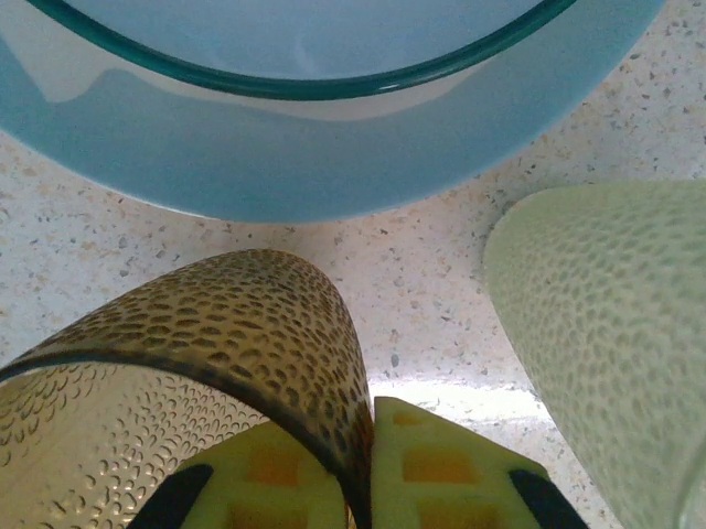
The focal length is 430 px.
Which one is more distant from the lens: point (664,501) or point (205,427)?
Point (205,427)
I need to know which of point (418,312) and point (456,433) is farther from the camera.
Point (418,312)
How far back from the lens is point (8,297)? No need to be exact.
About 16 centimeters
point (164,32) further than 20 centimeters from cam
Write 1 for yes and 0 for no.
0
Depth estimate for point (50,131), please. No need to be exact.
About 12 centimeters
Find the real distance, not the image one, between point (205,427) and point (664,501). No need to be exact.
About 11 centimeters
